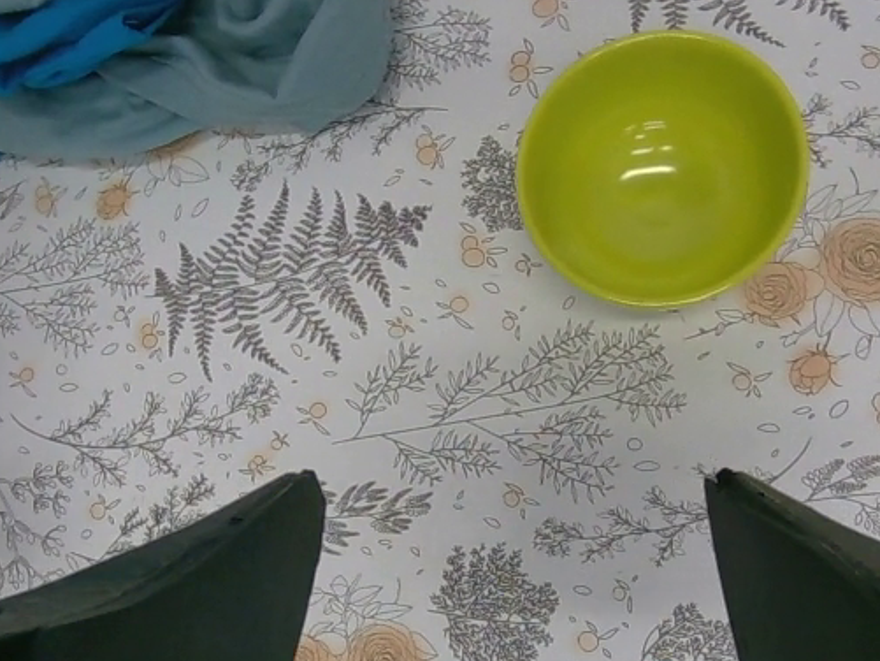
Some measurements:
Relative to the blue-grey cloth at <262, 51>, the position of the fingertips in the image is lower.
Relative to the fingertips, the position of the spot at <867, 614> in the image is lower.
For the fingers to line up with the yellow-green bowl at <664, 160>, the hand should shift 64 mm right.
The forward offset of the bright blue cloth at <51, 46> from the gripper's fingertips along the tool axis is 242 mm.
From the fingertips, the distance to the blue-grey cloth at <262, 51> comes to 290 mm.
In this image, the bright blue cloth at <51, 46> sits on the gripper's left.
